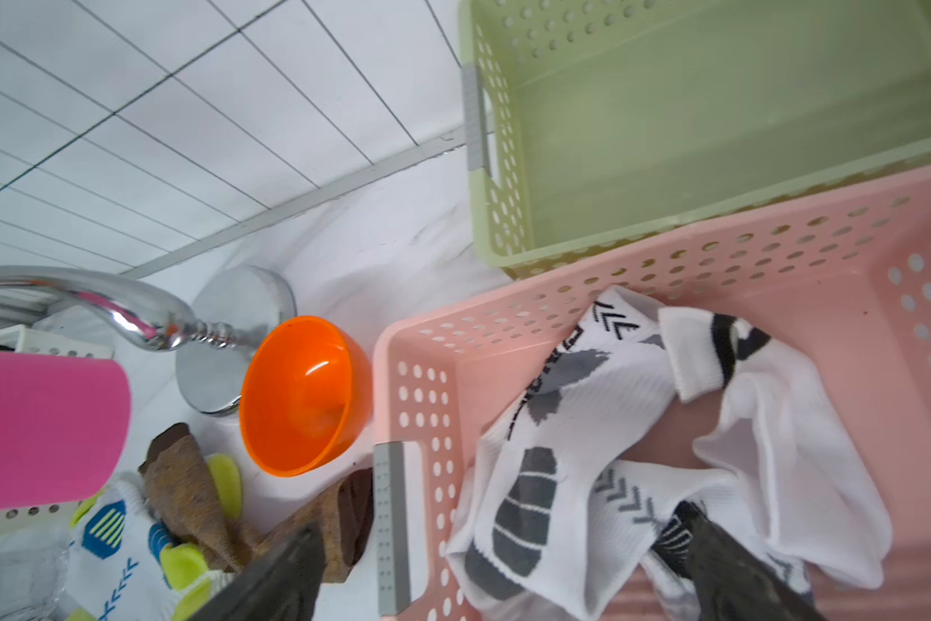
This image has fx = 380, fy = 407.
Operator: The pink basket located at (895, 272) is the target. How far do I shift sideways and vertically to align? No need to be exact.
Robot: 20 centimeters to the right and 3 centimeters up should do it.
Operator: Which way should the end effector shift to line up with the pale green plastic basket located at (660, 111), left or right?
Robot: That's right.
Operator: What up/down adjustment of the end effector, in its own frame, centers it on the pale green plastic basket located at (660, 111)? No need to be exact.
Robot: The gripper's vertical error to the pale green plastic basket located at (660, 111), expressed in its own frame, is 10 centimeters up.
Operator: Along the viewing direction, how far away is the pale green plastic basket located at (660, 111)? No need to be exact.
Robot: Looks like 28 centimeters.
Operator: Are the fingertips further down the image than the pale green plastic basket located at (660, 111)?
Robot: Yes.
